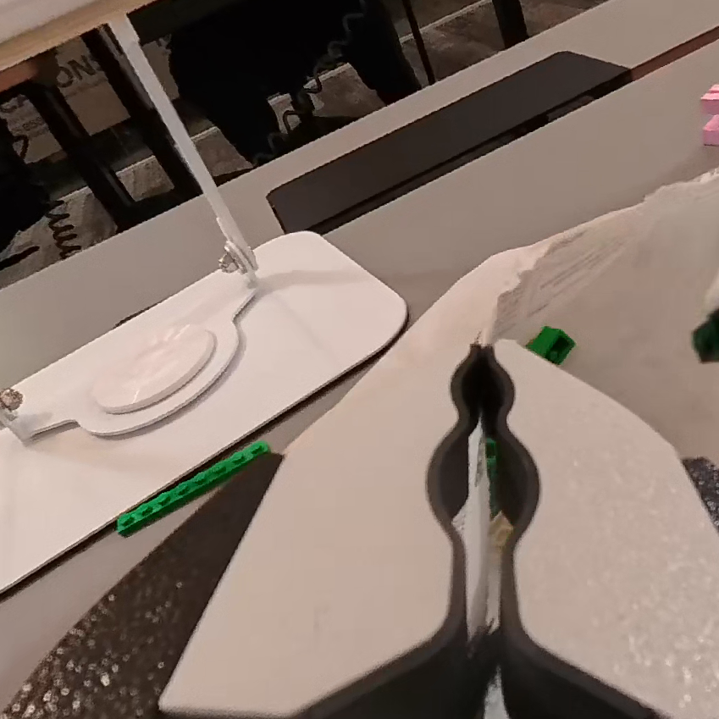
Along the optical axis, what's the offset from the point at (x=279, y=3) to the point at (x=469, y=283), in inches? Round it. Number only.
-57
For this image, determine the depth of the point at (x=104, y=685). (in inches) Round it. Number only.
3
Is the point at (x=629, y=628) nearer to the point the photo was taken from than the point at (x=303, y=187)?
yep
